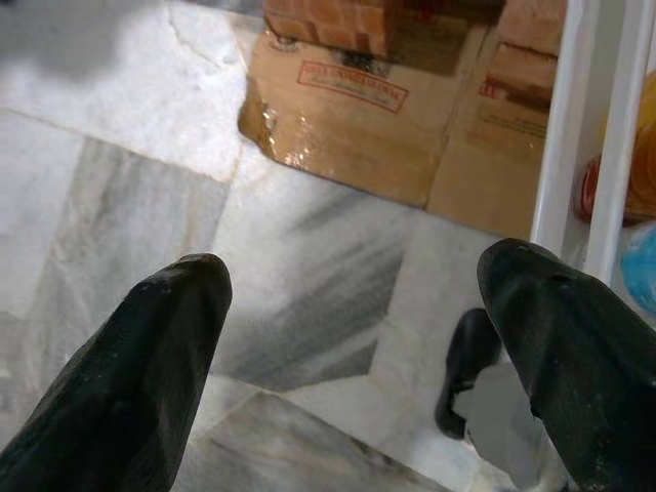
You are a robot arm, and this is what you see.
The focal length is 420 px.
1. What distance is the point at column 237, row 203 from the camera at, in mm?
678 mm.
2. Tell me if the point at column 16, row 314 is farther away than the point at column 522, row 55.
Yes.
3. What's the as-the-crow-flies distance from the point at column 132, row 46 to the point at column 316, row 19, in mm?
348 mm.
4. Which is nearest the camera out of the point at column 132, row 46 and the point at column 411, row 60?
The point at column 411, row 60.
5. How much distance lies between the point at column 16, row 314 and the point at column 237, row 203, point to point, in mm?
461 mm.
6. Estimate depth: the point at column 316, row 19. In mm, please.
634 mm.
